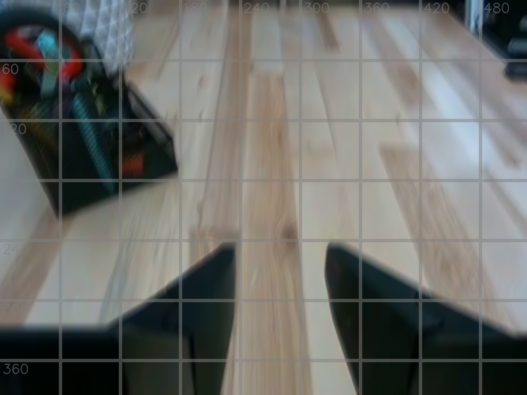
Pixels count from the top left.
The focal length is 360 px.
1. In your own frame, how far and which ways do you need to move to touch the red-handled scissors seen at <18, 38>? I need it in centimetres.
Approximately 13.8 centimeters to the left, 7.3 centimeters up and 11.4 centimeters forward.
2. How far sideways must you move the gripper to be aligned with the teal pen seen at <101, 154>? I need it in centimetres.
Should be 12.4 centimeters to the left.
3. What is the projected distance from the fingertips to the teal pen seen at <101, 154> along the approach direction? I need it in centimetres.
Still 16.5 centimeters.
